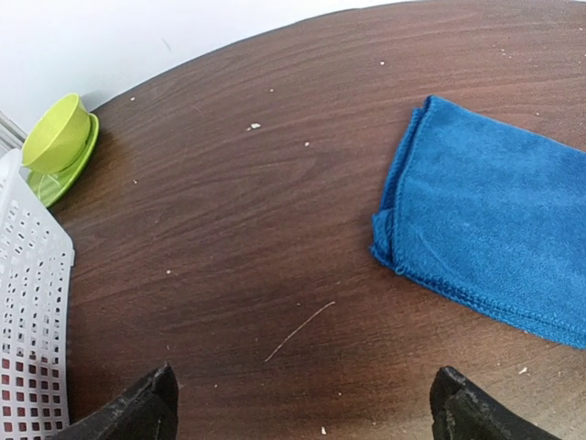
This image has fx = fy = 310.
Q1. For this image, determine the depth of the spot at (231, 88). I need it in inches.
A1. 11.6 inches.

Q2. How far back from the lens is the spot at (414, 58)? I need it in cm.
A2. 26.0 centimetres.

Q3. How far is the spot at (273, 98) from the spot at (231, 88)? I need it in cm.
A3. 5.7 centimetres.

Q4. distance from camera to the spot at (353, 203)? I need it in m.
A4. 0.206 metres.

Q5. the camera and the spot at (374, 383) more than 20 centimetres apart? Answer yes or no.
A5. No.

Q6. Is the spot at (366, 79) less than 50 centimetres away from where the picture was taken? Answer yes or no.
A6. Yes.

